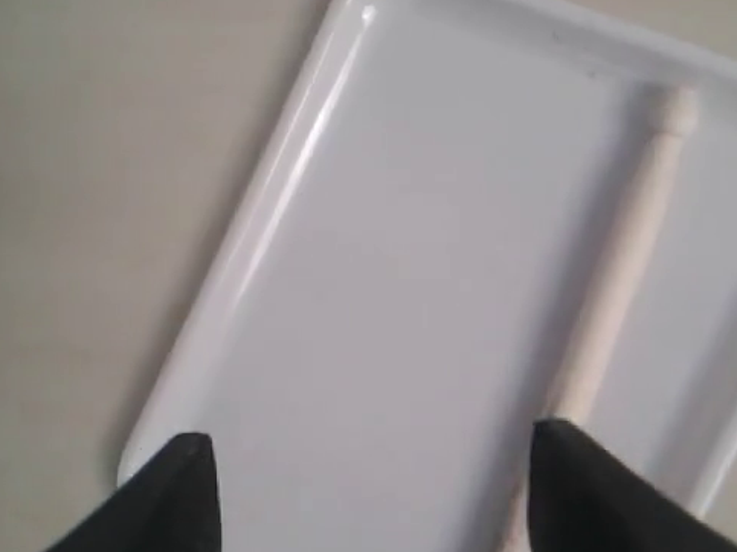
To slide the drumstick toward the centre of the photo, which side of it should you push on, right or left?

right

In a list sorted by decreasing x-coordinate, would an object exactly at the image centre come before or after the drumstick?

after

